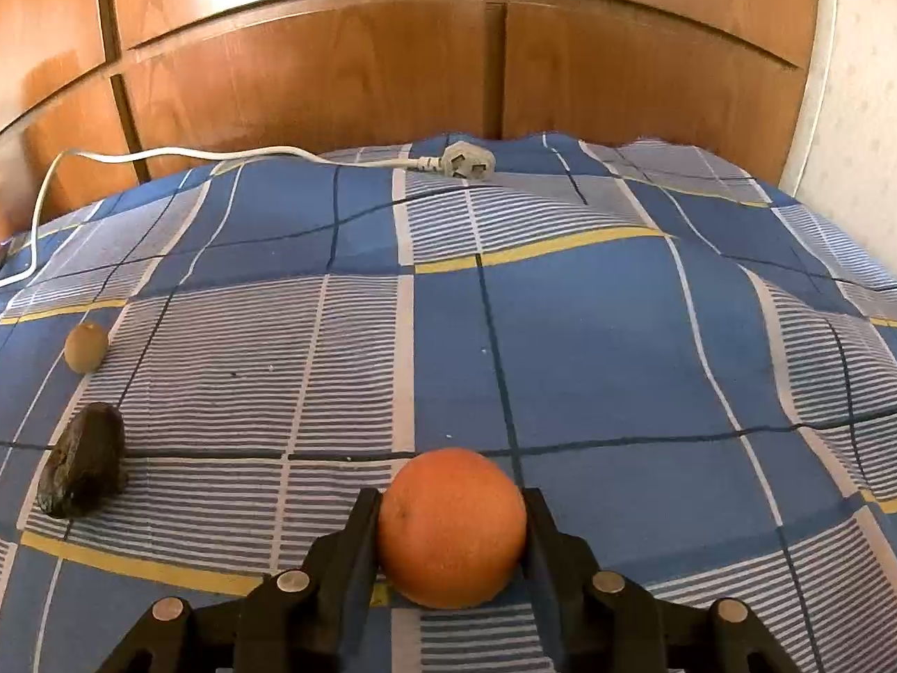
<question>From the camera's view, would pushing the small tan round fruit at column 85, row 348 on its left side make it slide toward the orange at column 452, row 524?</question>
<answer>yes</answer>
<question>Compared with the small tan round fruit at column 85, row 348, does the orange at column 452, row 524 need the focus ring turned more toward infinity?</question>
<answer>no</answer>
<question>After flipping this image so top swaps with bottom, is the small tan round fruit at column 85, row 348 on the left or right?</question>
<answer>left</answer>
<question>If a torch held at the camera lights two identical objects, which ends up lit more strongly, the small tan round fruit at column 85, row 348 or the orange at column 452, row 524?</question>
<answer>the orange</answer>
